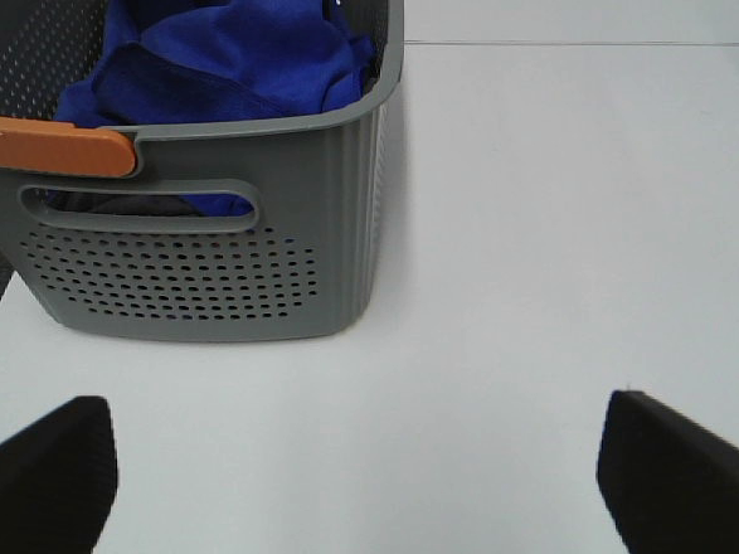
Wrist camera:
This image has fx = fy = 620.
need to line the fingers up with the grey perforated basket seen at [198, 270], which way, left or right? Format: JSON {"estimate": "left"}
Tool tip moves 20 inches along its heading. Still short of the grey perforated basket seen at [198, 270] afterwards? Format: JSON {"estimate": false}
